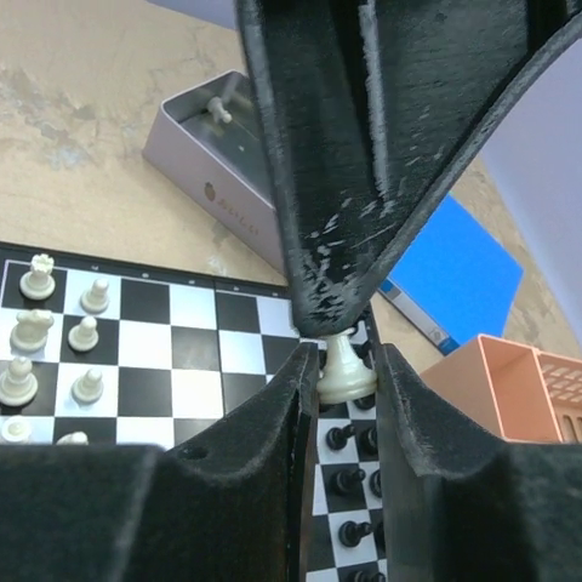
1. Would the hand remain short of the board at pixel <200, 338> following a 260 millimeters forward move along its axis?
no
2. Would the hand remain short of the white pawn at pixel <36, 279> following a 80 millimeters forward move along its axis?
yes
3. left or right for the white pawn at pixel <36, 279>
left
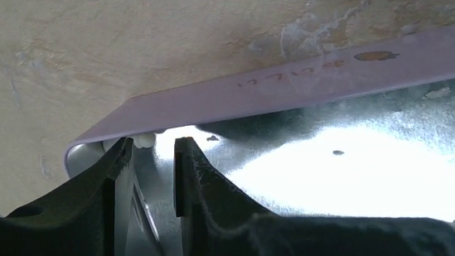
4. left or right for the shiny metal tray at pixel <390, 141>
right
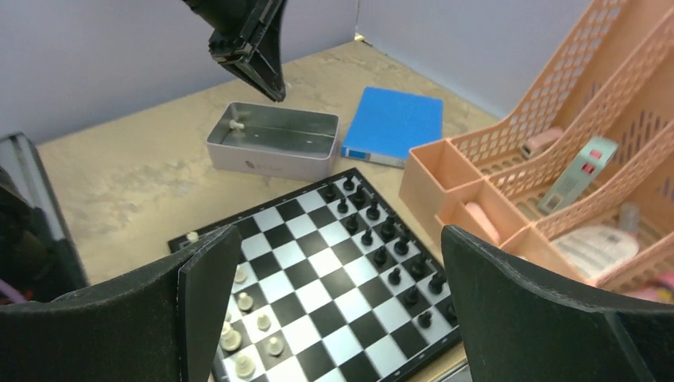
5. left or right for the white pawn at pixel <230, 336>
left
